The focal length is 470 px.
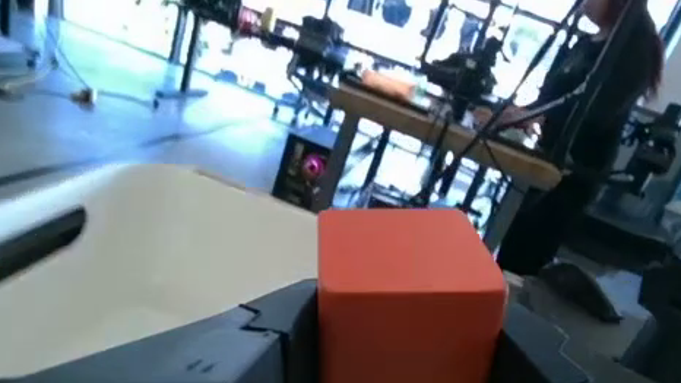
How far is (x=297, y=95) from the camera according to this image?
4.358 m

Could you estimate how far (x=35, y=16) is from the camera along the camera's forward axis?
432.2 centimetres

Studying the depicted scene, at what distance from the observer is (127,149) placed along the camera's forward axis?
9.195ft

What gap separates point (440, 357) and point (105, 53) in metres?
4.926

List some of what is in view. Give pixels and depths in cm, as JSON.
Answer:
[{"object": "red block", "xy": [406, 325], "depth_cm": 7.7}]

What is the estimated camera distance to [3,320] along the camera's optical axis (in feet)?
0.537

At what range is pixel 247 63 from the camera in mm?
4325

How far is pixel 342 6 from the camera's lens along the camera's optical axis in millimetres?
4143

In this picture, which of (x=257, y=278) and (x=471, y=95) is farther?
(x=471, y=95)

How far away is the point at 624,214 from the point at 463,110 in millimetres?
1209

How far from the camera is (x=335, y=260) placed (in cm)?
8.3

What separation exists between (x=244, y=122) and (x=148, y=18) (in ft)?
4.359

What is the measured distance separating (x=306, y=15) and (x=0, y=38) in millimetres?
2263

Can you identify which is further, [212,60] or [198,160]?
[212,60]

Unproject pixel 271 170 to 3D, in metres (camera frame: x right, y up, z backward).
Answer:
(-0.464, 0.138, -3.194)

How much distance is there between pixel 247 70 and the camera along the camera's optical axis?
435.1 cm

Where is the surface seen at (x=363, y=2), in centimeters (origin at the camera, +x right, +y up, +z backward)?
(19.3, 159.8, -410.9)

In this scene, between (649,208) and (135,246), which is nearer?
(135,246)
